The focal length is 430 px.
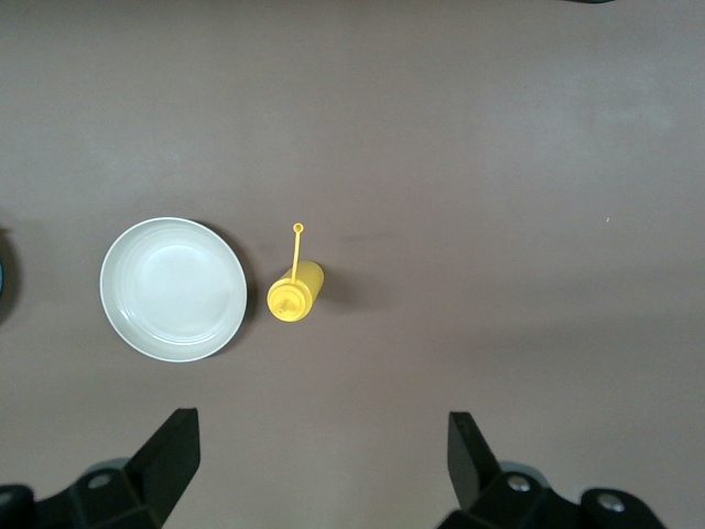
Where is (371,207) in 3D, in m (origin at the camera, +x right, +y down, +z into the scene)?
(0.022, -0.078, 0.572)

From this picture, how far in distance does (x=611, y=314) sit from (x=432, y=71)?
0.413 m

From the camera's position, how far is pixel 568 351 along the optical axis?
0.600m

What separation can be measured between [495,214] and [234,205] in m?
0.352

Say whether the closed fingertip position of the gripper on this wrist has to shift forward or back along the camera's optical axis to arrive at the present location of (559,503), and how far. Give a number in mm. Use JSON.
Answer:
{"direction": "back", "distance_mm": 59}

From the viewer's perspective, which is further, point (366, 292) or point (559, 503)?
point (366, 292)

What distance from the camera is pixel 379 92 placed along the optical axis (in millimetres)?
550

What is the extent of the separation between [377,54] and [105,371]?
58.2cm

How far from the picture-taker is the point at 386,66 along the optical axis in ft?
1.788

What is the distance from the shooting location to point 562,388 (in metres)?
0.608

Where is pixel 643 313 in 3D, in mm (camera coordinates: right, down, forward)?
(404, 66, 590)

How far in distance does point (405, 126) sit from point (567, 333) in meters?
0.364

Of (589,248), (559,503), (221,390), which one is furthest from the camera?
(221,390)

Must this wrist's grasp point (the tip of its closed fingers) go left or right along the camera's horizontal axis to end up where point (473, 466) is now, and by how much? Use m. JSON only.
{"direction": "right", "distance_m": 0.043}

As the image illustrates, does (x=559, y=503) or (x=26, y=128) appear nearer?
(x=559, y=503)

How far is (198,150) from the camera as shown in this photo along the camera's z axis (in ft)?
1.853

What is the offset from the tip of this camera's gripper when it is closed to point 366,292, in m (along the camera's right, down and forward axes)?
(0.026, -0.023, 0.426)

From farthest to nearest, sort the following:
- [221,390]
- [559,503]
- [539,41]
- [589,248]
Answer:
[221,390] → [589,248] → [539,41] → [559,503]

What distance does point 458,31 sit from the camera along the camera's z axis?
53.7 centimetres

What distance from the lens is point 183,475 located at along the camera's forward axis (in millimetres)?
137

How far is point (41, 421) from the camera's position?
62.8cm

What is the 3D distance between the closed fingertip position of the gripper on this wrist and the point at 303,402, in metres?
0.478

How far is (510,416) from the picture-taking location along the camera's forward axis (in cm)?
61.6

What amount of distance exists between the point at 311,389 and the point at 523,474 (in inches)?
20.94

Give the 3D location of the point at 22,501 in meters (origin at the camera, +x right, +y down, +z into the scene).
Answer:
(-0.077, 0.055, 0.098)

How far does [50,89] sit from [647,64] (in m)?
0.776
